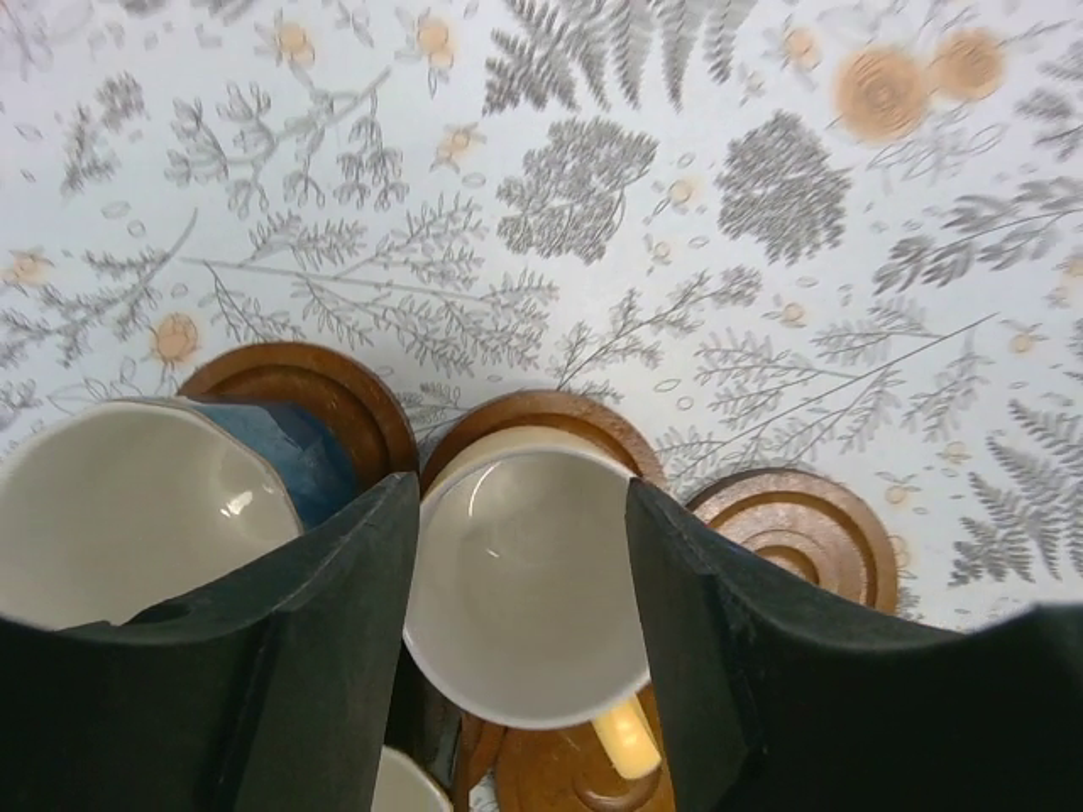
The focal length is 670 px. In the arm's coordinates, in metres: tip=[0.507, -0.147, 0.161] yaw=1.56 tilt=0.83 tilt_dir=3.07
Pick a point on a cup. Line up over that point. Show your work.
Cup: pixel (520, 630)
Going straight down, the gripper lands at: (505, 439)
Offset right in the image ~ 0.003 m
Offset up in the image ~ -0.059 m
Image right, in the arm's axes = (cos(yaw), sin(yaw)) = (cos(1.56), sin(1.56)) = (0.011, 1.000)
Image up, in the arm's axes = (-sin(yaw), cos(yaw)) = (-1.000, 0.011)
Move = offset right * image right + offset up * image up = 0.003 * (0.011, 1.000) + (-0.059) * (-1.000, 0.011) = (0.059, 0.002) m
Target = tip + move = (0.507, -0.147) + (0.059, 0.002) = (0.566, -0.145) m
Length of the move = sqrt(0.059**2 + 0.002**2) = 0.059 m
Already lined up (within 0.02 m)? 0.059 >= 0.02, so no
